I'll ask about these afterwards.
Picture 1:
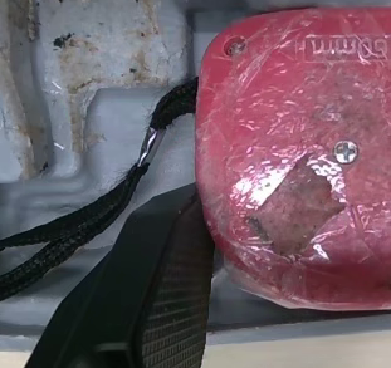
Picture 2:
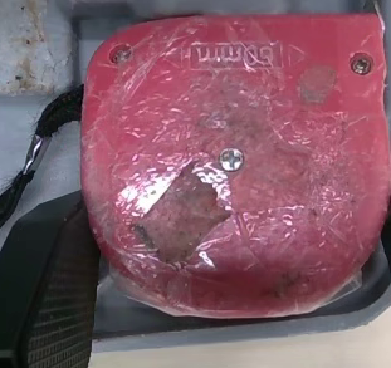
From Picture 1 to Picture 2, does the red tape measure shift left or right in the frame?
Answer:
Left
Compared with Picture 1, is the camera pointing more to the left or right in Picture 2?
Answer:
Right
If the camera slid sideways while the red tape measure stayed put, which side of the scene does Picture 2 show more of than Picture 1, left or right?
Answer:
Right
